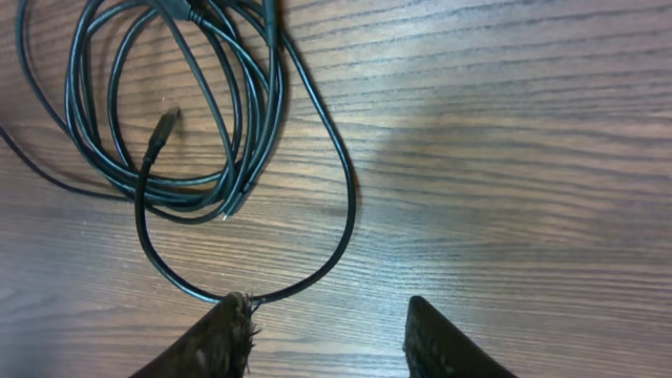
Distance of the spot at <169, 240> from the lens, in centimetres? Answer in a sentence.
The distance between the lens and the spot at <169, 240> is 26.2 cm.

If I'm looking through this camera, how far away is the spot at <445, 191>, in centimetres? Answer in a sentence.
The distance from the camera to the spot at <445, 191> comes out to 19.7 cm.

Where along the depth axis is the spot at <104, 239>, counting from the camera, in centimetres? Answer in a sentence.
The camera depth at the spot at <104, 239> is 28.0 cm.

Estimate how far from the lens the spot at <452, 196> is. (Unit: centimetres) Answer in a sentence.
In camera coordinates, the spot at <452, 196> has a depth of 19.7 cm.

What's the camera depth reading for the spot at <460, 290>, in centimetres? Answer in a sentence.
From the look of it, the spot at <460, 290> is 21.3 cm from the camera.

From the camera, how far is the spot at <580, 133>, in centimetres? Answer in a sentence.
The camera is separated from the spot at <580, 133> by 17.1 cm.

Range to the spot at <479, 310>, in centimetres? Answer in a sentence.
The range from the camera to the spot at <479, 310> is 21.4 cm.

